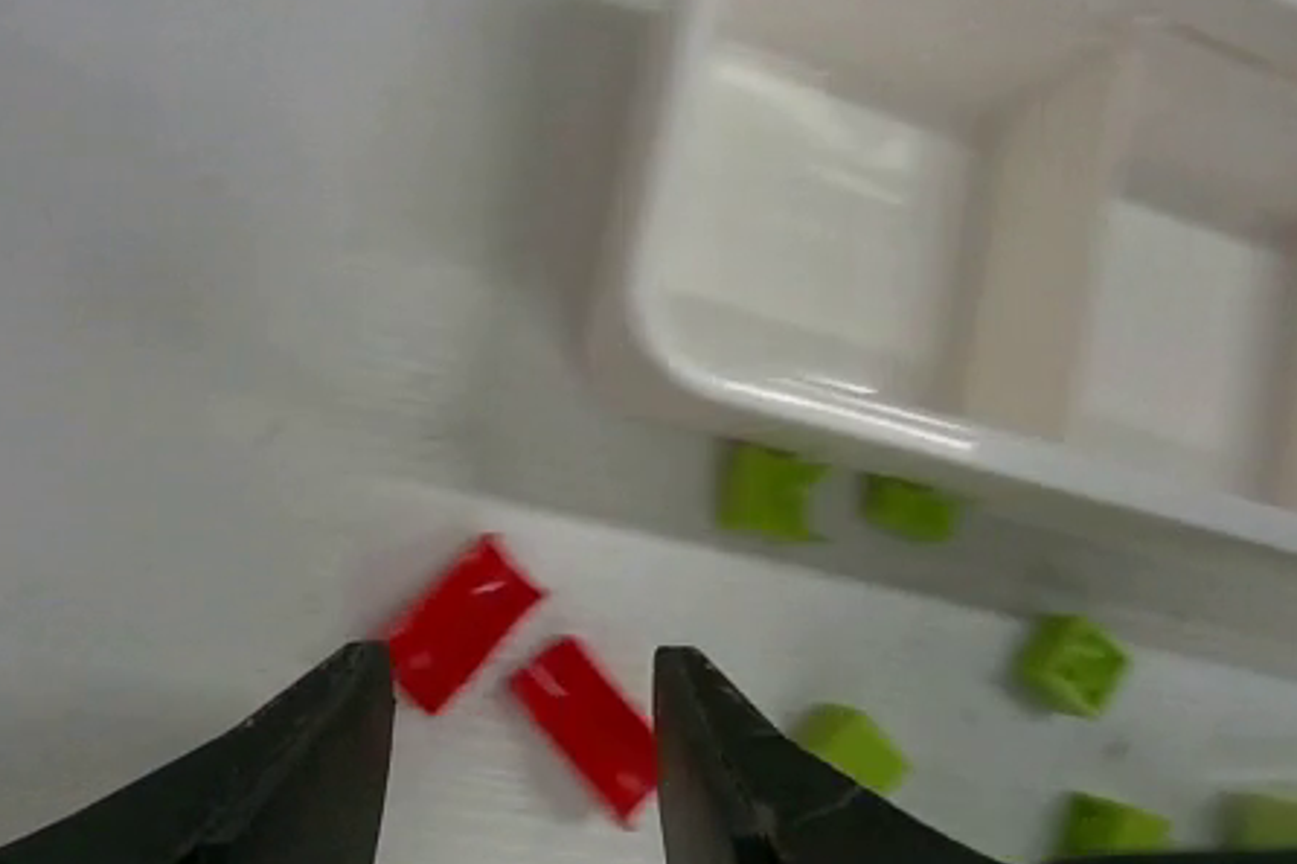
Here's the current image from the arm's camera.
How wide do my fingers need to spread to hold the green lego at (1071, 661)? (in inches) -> 0.8 in
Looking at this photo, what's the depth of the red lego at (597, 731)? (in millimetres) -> The camera is 207 mm from the red lego at (597, 731).
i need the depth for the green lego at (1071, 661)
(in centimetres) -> About 23.7 cm from the camera.
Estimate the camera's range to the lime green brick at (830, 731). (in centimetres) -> Estimated at 22.1 cm.
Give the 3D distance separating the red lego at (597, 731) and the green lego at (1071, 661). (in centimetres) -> Estimated: 10.4 cm.
